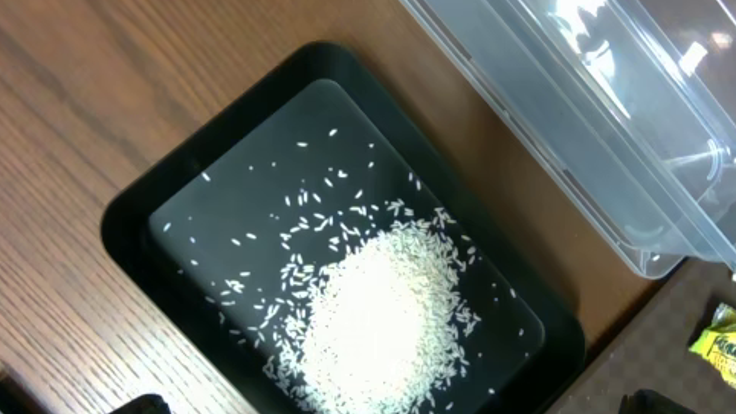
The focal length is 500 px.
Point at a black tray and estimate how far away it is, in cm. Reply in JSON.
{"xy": [208, 199], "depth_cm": 32.6}
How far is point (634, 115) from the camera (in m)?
0.375
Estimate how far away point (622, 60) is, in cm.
37.4
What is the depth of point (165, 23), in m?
0.326
